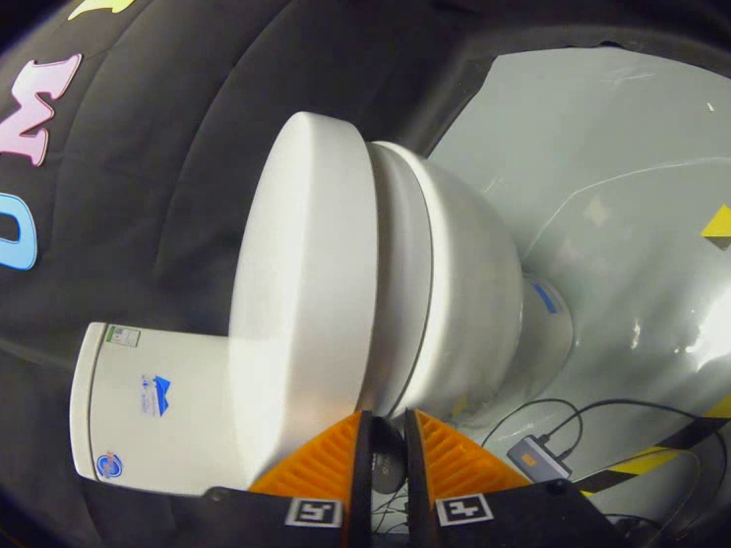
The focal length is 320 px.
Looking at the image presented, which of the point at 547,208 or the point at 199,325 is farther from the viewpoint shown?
the point at 199,325

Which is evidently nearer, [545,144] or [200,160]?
[545,144]

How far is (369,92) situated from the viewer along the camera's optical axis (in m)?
0.76

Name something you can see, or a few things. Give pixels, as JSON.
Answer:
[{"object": "bowl", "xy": [473, 300]}, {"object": "toilet lid", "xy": [306, 290]}, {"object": "small grey box", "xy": [537, 457]}, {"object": "striped tape strip", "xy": [695, 428]}, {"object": "seat", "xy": [404, 280]}, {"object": "yellow-and-black square", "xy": [722, 226]}]

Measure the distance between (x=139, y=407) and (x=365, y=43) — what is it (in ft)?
3.50

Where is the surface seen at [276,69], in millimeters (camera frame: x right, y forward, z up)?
(-237, 613, 591)

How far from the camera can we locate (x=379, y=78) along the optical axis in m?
0.74

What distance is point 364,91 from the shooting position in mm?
755

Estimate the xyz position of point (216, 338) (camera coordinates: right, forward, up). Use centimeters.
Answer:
(-29.8, 57.0, -14.6)

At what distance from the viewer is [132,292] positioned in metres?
0.84

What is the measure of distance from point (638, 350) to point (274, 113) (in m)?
0.92

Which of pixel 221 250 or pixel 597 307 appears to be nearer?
pixel 597 307

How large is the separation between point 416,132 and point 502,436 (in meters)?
0.95

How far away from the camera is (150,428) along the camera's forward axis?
346mm

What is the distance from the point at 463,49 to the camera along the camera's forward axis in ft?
2.26

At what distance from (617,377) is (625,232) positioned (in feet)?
0.68

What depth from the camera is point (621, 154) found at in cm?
31.0

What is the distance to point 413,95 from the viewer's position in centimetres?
81.8
